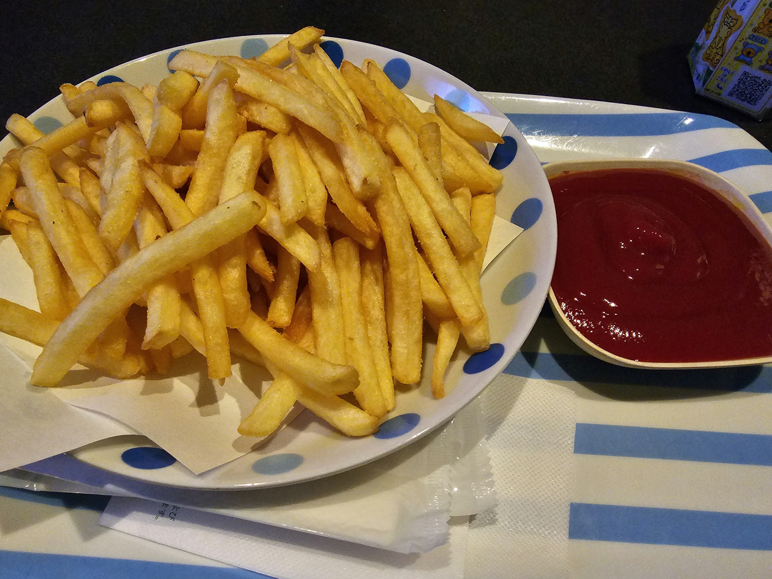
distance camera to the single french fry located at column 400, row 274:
0.226 m
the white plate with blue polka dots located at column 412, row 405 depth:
0.234 m
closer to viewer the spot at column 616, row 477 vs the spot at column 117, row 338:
the spot at column 117, row 338
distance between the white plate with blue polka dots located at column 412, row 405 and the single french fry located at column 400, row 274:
0.050 m
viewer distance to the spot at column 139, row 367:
0.227 m
